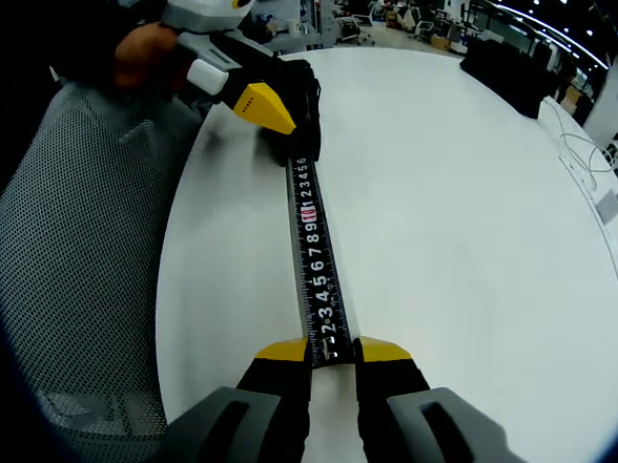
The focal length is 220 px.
### Say the depth of the spot at (479, 366). Measure in cm.
9.7 centimetres

### Camera distance of the spot at (448, 349) in cm?
10.9 centimetres

### Depth of the spot at (291, 348) from the viewer in cm?
9.1 centimetres

### I need to know if the spot at (431, 276) is closer than 8 centimetres to the camera.
nope

### How far back from the lens is the spot at (434, 366) in cm?
10.5 centimetres

### depth from camera for the spot at (492, 373)
Measure in cm.
9.1 centimetres

### What depth does the camera see the spot at (320, 338) at in cm?
10.9 centimetres

